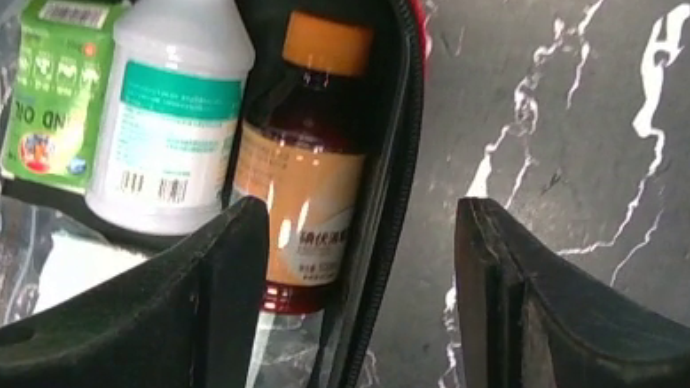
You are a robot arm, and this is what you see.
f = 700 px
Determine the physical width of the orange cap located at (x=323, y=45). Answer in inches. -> 0.6 in
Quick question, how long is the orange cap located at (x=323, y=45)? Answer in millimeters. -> 28 mm
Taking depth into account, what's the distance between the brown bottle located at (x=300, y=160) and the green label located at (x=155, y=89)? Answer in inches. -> 2.0 in
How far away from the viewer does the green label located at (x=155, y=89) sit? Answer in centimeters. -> 21.5 cm
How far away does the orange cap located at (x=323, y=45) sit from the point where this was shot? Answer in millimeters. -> 224 mm
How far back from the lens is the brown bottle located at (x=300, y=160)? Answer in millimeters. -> 223 mm
